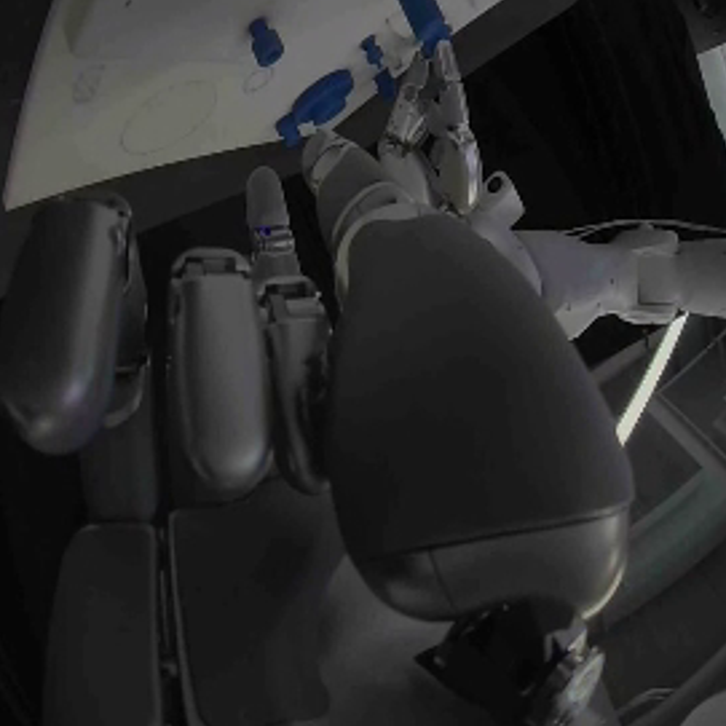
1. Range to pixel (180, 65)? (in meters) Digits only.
0.132
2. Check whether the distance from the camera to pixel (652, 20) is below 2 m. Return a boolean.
True
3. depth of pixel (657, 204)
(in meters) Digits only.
1.063
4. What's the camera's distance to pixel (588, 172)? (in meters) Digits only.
1.099
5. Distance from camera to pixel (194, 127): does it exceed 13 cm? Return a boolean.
True
